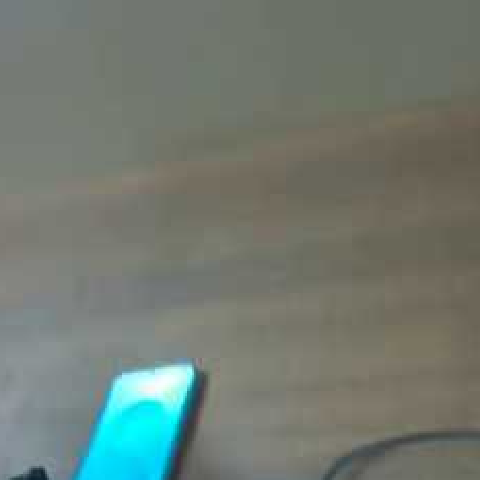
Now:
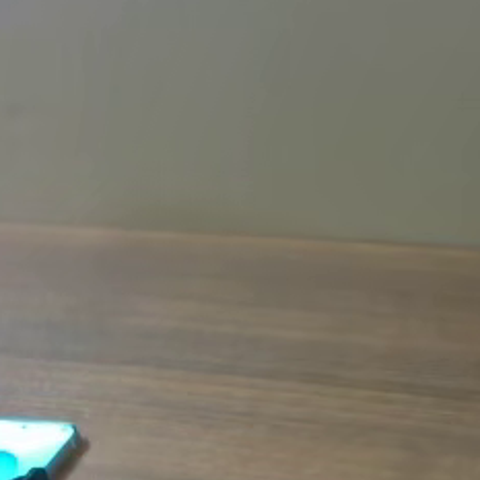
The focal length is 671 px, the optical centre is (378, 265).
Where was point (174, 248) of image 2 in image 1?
[211, 170]
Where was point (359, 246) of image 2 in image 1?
[375, 121]
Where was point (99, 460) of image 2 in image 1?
[224, 386]
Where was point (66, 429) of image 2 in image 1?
[187, 368]
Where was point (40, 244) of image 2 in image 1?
[95, 200]
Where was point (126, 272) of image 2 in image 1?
[180, 208]
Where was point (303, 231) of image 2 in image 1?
[321, 120]
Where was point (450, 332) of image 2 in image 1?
[476, 192]
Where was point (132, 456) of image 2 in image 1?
[246, 376]
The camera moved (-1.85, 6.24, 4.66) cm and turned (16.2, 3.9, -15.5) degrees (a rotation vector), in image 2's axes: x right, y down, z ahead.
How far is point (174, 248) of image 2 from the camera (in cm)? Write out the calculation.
In image 1: (211, 170)
Lens distortion: small
With the camera's turn undone = (211, 170) rotated by (-16.2, -3.9, 15.5) degrees = (170, 311)
Disparity in y = 311 - 248 = 63 px
Pixels from centre = 311 - 265 = 46 px
Depth = (focal length * move down - pixels from centre * move ahead) / disparity = (671 * 6.24 - 46 * 4.66) / 63 = (4187.04 - 214.36) / 63 = 3972.68 / 63 = 63.1 cm
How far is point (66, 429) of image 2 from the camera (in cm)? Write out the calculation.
In image 1: (187, 368)
Lens distortion: small
With the camera's turn undone = (187, 368) rotated by (-16.2, -3.9, 15.5) degrees = (70, 510)
Disparity in y = 510 - 429 = 81 px
Pixels from centre = 510 - 265 = 245 px
Depth = (focal length * move down - pixels from centre * move ahead) / disparity = (671 * 6.24 - 245 * 4.66) / 81 = (4187.04 - 1141.7) / 81 = 3045.34 / 81 = 37.6 cm
